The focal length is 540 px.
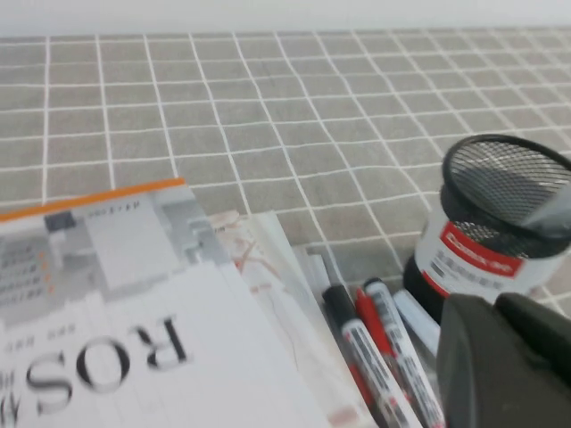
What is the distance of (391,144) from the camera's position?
1.642 feet

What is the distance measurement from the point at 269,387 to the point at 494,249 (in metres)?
0.147

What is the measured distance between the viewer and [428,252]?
34.4 cm

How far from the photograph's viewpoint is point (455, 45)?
656 mm

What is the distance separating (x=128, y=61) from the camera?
1.844ft

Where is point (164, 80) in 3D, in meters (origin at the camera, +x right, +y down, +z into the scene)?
(-0.115, -0.142, 0.544)

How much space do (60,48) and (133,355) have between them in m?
0.424

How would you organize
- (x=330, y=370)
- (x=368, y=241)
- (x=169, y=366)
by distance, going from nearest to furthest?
(x=169, y=366) → (x=330, y=370) → (x=368, y=241)

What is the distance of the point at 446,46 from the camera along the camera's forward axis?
65.2 centimetres

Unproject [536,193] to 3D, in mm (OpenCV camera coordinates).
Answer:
(164, -18, 348)

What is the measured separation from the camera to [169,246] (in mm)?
309

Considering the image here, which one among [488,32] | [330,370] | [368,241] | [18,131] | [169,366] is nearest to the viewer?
[169,366]

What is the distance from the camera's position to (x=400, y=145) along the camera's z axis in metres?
0.501

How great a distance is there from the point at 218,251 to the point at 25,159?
0.219 metres

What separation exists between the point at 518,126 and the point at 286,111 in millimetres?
233

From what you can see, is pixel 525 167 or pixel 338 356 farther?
pixel 525 167

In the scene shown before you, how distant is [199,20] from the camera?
60.8cm

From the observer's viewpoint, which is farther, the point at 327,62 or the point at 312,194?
the point at 327,62

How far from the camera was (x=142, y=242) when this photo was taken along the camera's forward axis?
0.310 m

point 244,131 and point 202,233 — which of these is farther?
point 244,131

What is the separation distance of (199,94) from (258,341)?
0.329m

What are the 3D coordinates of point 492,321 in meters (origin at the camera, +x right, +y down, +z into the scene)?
(0.038, 0.018, 0.098)

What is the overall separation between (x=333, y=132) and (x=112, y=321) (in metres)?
0.303
